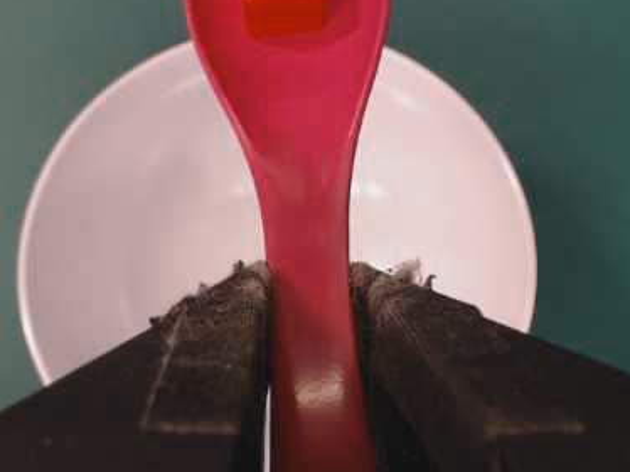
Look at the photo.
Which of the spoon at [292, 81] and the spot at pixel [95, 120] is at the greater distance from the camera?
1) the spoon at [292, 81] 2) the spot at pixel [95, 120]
2)
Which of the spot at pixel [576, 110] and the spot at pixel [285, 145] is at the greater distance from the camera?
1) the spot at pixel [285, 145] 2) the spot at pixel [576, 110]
2)
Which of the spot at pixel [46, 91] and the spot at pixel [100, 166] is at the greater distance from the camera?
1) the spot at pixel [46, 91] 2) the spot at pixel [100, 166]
1)
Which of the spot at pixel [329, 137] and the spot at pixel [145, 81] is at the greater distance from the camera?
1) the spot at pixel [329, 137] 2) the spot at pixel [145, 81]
2)
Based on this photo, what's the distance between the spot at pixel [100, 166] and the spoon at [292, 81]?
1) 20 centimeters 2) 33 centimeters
1)
